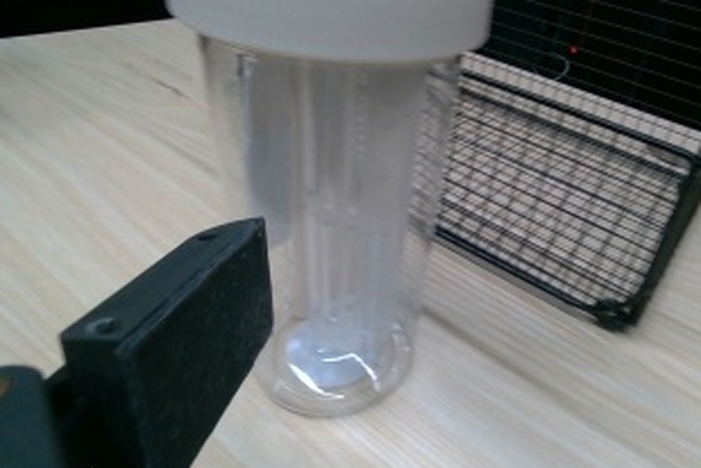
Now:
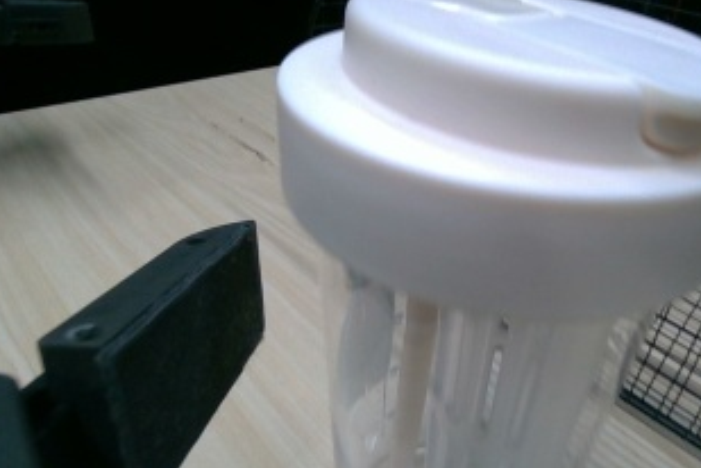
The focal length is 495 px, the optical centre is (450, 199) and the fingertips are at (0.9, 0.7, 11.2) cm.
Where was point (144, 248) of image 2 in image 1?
[63, 167]
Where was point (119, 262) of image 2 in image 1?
[37, 176]
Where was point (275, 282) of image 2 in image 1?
[190, 189]
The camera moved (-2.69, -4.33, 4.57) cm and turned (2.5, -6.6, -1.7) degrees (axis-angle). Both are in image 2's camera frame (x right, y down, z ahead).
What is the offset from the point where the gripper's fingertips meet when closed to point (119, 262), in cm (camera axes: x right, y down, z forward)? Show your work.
Match in image 1: (37, 176)
Lens distortion: small
Corrected for the turn = (37, 176) rotated by (-2.5, 6.6, 1.7) degrees = (127, 188)
Disparity in y = 188 - 262 = -74 px
Pixels from centre = 188 - 199 = -11 px
Depth = (focal length * move down - pixels from centre * move ahead) / disparity = (495 * (-4.33) - (-11) * 4.57) / (-74) = (-2143.35 - (-50.27)) / (-74) = -2093.08 / (-74) = 28.3 cm
Right of the camera ≈ -19.2 cm
Down from the camera ≈ 3.6 cm
From the fingertips = (right, down, depth) - fingertips = (-19.2, 3.6, 28.3) - (0.9, 0.7, 11.2) = (-20.1, 2.9, 17.1) cm
Between the fingers? no
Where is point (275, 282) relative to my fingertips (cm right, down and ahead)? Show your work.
Match in image 1: (190, 189)
Lens distortion: small
Corrected for the turn = (190, 189) rotated by (-2.5, 6.6, 1.7) degrees = (259, 204)
Disparity in y = 204 - 282 = -78 px
Pixels from centre = 204 - 199 = 5 px
Depth = (focal length * move down - pixels from centre * move ahead) / disparity = (495 * (-4.33) - 5 * 4.57) / (-78) = (-2143.35 - 22.85) / (-78) = -2166.2 / (-78) = 27.8 cm
Right of the camera = (x - centre x) * depth / focal length = (275 - 450) * 27.8 / 495 = -9.8 cm
Down from the camera = (y - centre y) * depth / focal length = (282 - 199) * 27.8 / 495 = 4.7 cm
From the fingertips = (right, down, depth) - fingertips = (-9.8, 4.7, 27.8) - (0.9, 0.7, 11.2) = (-10.7, 4.0, 16.6) cm
Between the fingers? no
